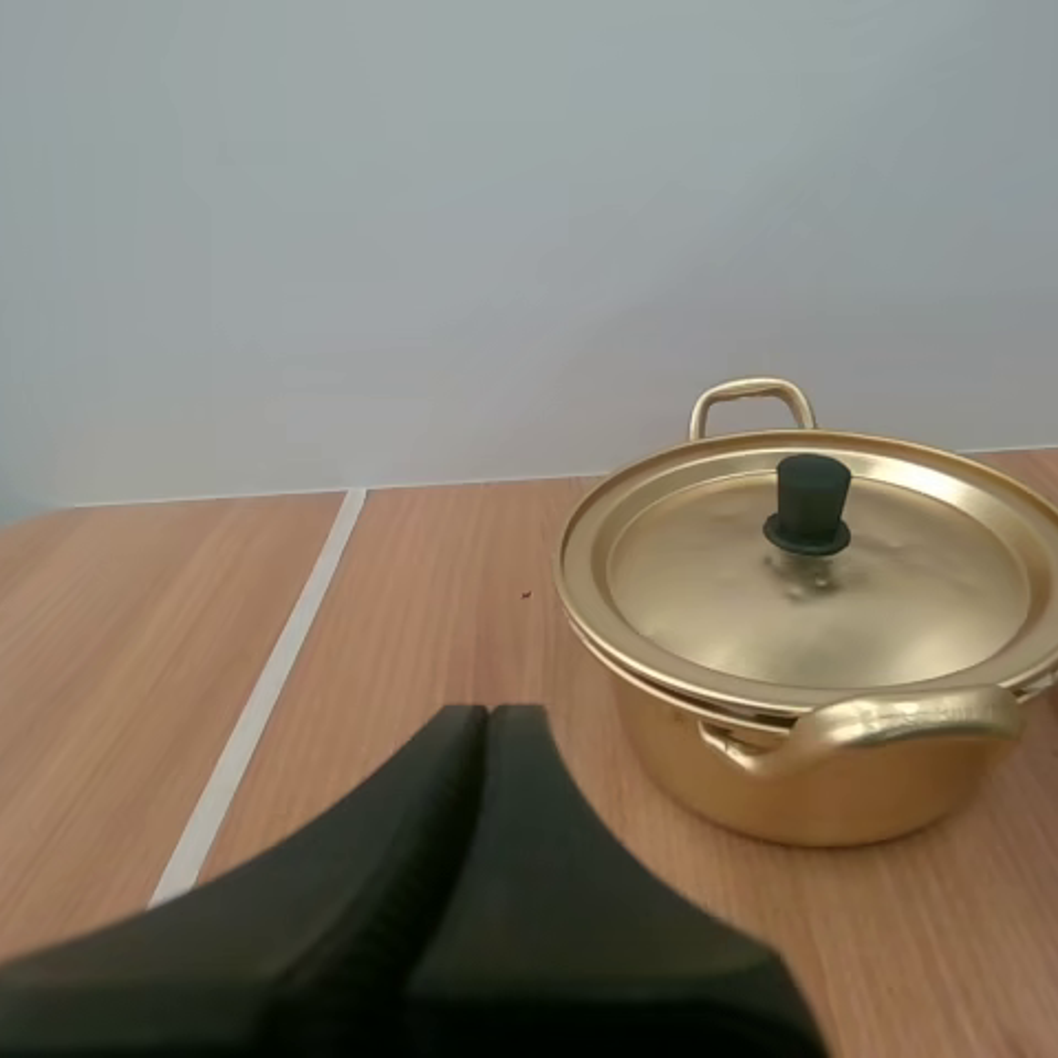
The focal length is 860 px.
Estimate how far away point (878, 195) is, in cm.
41.9
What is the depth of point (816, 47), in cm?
38.6
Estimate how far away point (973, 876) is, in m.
0.255
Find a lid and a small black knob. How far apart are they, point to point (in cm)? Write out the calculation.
Lid: pixel (776, 571), depth: about 26.5 cm
Small black knob: pixel (805, 527), depth: about 27.2 cm
Gap in the image plane: about 1.7 cm
Depth gap = 27.2 - 26.5 = 0.7 cm
Straight-line distance = sqrt(gap in the image plane^2 + depth gap^2) = sqrt(1.7^2 + 0.7^2) = 1.8 cm
